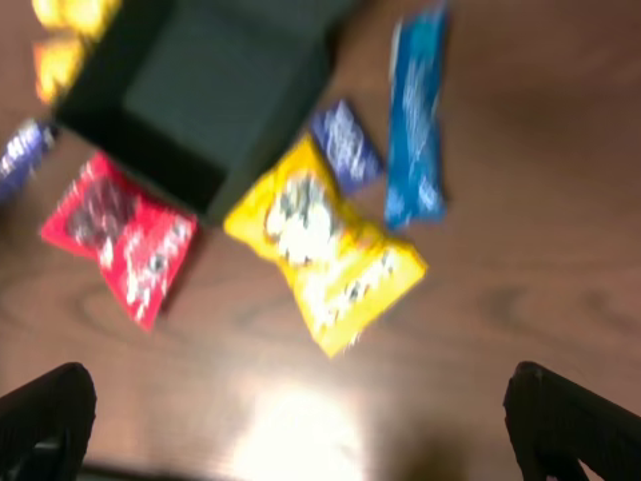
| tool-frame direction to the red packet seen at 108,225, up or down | down |
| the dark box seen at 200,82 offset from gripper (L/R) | 10.1 cm to the left |
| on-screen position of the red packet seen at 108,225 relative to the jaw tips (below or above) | above |
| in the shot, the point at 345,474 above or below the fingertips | below |
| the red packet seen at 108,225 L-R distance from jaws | 18.6 cm to the left |
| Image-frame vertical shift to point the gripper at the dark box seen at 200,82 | up |
